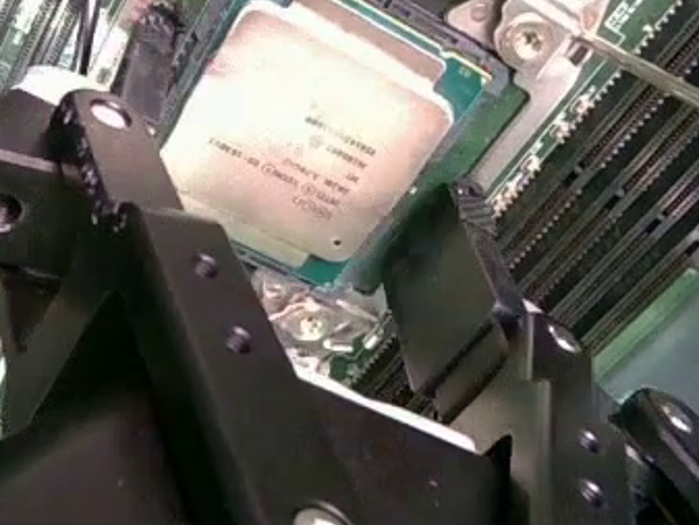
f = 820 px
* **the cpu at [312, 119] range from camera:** 14 centimetres
